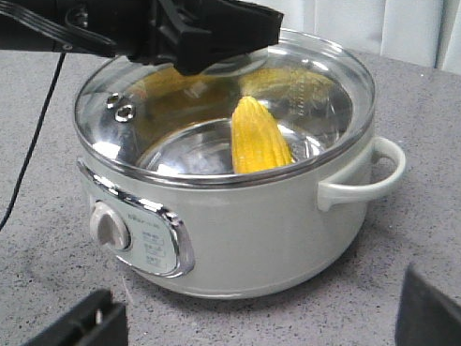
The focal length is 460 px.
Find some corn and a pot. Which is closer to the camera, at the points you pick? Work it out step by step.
Corn: at (258, 137), depth ≈ 39.8 cm
Pot: at (235, 222), depth ≈ 30.5 cm
Compare the depths: 30.5 < 39.8
Closer to the camera: pot
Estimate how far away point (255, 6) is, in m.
0.310
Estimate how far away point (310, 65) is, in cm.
42.8
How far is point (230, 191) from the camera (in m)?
0.289
